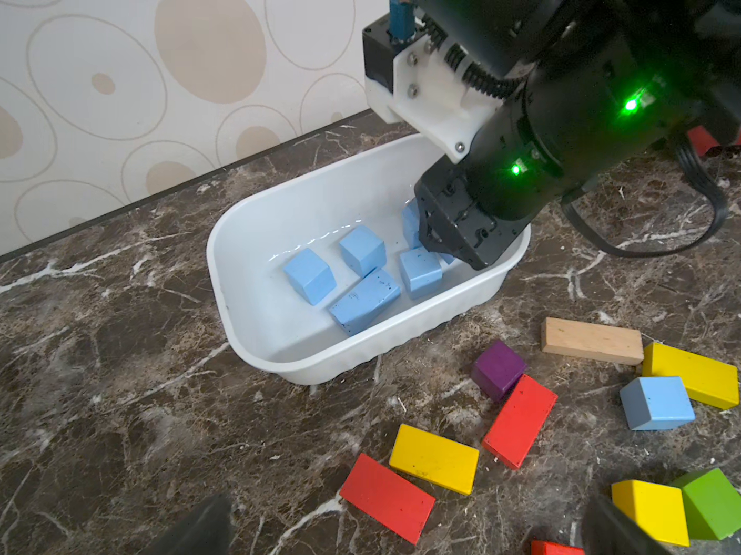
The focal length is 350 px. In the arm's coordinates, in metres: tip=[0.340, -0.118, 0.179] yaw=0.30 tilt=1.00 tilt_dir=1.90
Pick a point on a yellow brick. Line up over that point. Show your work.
Yellow brick: pixel (710, 377)
Going straight down, the gripper lands at: (420, 527)
Error right in the image: about 0.223 m
Error up in the image: about 0.091 m
Image right, in the arm's axes = (cos(yaw), sin(yaw)) = (cos(0.30), sin(0.30)) = (0.955, 0.296)
Image up, in the arm's axes = (-sin(yaw), cos(yaw)) = (-0.296, 0.955)
Move = error right * image right + error up * image up = 0.223 * (0.955, 0.296) + 0.091 * (-0.296, 0.955) = (0.186, 0.153) m
Target = tip + move = (0.340, -0.118) + (0.186, 0.153) = (0.526, 0.035) m
Distance to move = sqrt(0.186^2 + 0.153^2) = 0.241 m
Already lined up (within 0.02 m)? 0.241 >= 0.02, so no
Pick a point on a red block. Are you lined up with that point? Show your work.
Red block: pixel (377, 491)
Going straight down, the gripper lands at: (420, 527)
Error right in the image: about -0.030 m
Error up in the image: about 0.020 m
Image right, in the arm's axes = (cos(yaw), sin(yaw)) = (cos(0.30), sin(0.30)) = (0.955, 0.296)
Image up, in the arm's axes = (-sin(yaw), cos(yaw)) = (-0.296, 0.955)
Move = error right * image right + error up * image up = -0.030 * (0.955, 0.296) + 0.020 * (-0.296, 0.955) = (-0.035, 0.010) m
Target = tip + move = (0.340, -0.118) + (-0.035, 0.010) = (0.305, -0.108) m
Distance to move = sqrt((-0.035)^2 + 0.010^2) = 0.036 m
Lined up (within 0.02 m)? 0.036 >= 0.02, so no
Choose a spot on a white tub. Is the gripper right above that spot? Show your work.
White tub: pixel (286, 336)
Going straight down, the gripper lands at: (420, 527)
Error right in the image: about -0.116 m
Error up in the image: about 0.139 m
Image right, in the arm's axes = (cos(yaw), sin(yaw)) = (cos(0.30), sin(0.30)) = (0.955, 0.296)
Image up, in the arm's axes = (-sin(yaw), cos(yaw)) = (-0.296, 0.955)
Move = error right * image right + error up * image up = -0.116 * (0.955, 0.296) + 0.139 * (-0.296, 0.955) = (-0.152, 0.098) m
Target = tip + move = (0.340, -0.118) + (-0.152, 0.098) = (0.188, -0.020) m
Distance to move = sqrt((-0.152)^2 + 0.098^2) = 0.181 m
Lined up (within 0.02 m)? 0.181 >= 0.02, so no
